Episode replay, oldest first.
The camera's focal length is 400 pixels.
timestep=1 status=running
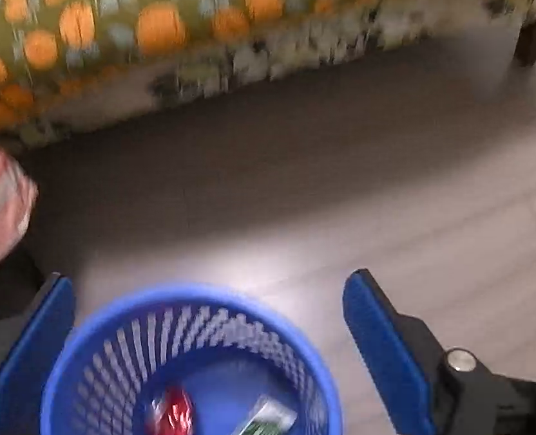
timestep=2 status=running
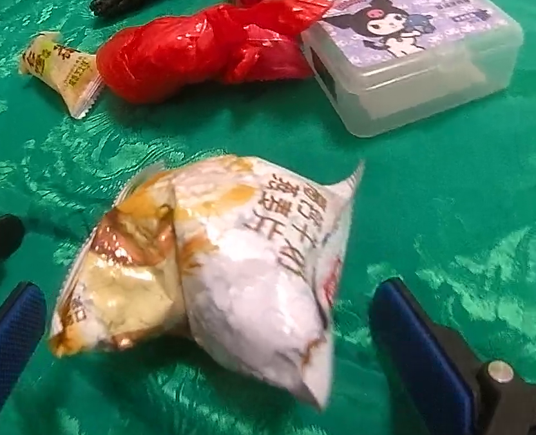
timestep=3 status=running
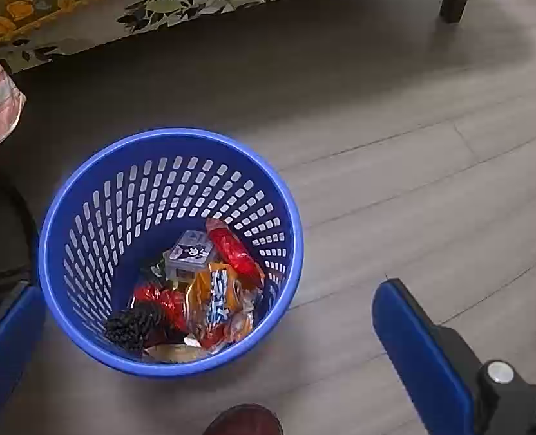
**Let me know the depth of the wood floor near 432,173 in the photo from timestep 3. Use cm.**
About 69.3 centimeters from the camera.

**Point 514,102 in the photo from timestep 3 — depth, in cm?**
I'd estimate 79.6 centimeters.

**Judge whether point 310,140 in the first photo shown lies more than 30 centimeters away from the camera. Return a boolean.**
True

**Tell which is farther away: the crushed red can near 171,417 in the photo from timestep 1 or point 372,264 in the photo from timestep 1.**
It would be point 372,264 in the photo from timestep 1.

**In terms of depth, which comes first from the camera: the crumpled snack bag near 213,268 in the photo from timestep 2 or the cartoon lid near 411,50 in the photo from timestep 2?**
The crumpled snack bag is nearer.

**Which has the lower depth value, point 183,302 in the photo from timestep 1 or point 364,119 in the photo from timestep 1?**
That would be point 183,302 in the photo from timestep 1.

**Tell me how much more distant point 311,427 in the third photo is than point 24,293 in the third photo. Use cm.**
41.3 centimeters.

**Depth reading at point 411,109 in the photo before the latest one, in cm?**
It's 14.6 centimeters away.

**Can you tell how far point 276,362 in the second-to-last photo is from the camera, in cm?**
It's about 7.5 centimeters away.

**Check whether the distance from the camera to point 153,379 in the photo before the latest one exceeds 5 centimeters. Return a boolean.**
True

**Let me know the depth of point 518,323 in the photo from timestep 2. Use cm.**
10.5 centimeters or so.

